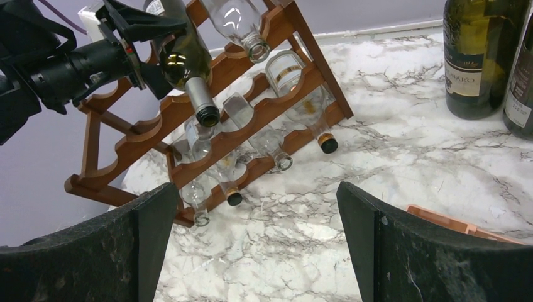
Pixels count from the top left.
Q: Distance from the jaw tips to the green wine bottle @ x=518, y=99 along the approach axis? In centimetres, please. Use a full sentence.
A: The remaining forward travel before the fingers are even with the green wine bottle @ x=518, y=99 is 17.3 cm.
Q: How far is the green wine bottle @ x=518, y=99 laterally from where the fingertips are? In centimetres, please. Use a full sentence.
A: Measured left/right from the fingertips, the green wine bottle @ x=518, y=99 sits 30.4 cm to the right.
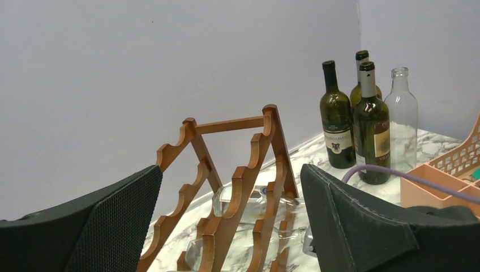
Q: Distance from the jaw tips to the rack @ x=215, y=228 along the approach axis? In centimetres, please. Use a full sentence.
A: The remaining forward travel before the fingers are even with the rack @ x=215, y=228 is 1.6 cm.
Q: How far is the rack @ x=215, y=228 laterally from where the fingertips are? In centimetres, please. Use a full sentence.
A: Measured left/right from the fingertips, the rack @ x=215, y=228 sits 2.1 cm to the left.
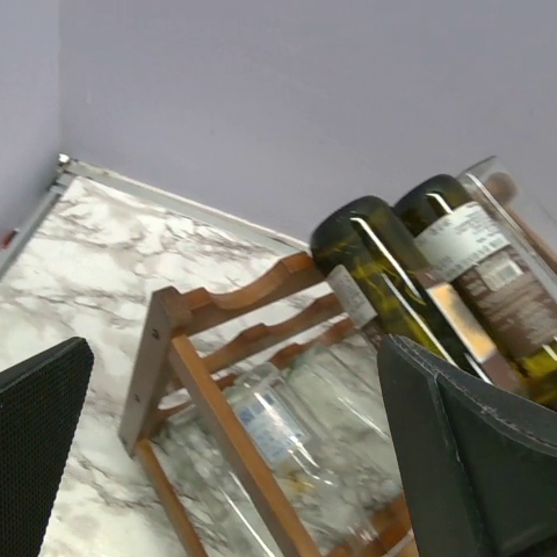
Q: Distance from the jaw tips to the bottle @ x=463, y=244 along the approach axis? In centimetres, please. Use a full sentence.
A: The remaining forward travel before the fingers are even with the bottle @ x=463, y=244 is 20.0 cm.
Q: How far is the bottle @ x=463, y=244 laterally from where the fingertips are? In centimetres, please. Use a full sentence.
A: Measured left/right from the fingertips, the bottle @ x=463, y=244 sits 17.4 cm to the right.
